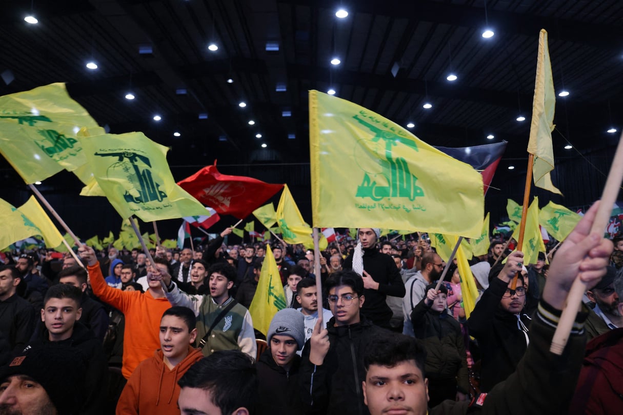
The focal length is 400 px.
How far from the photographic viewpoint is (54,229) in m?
4.93

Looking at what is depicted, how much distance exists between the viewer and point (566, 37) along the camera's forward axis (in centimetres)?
943

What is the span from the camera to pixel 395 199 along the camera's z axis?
2357 millimetres

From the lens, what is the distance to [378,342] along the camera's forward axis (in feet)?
6.11

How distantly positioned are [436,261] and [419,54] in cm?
893

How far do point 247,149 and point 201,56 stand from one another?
1304cm

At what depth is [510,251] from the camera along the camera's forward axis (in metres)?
8.45

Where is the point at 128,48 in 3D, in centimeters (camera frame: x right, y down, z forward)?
(-506, -440, 1120)

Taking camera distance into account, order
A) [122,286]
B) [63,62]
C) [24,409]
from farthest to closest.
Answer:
[63,62]
[122,286]
[24,409]

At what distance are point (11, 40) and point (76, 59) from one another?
5.22 ft

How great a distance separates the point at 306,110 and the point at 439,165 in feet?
53.5

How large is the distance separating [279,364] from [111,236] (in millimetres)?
17533

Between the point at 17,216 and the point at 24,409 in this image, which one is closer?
the point at 24,409

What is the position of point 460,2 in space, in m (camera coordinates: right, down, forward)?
(3.24, -4.45, 8.78)

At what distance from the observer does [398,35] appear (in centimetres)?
1066

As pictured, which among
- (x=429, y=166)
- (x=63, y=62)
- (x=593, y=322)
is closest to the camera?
(x=429, y=166)

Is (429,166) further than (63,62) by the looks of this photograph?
No

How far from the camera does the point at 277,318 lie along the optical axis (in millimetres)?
2857

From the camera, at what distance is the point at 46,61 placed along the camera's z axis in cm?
1169

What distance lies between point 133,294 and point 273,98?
13.4 metres

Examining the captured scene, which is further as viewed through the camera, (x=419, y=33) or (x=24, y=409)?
(x=419, y=33)

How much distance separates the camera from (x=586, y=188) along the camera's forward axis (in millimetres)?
19266

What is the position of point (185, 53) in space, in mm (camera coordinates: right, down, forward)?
(-3743, -4598, 12047)
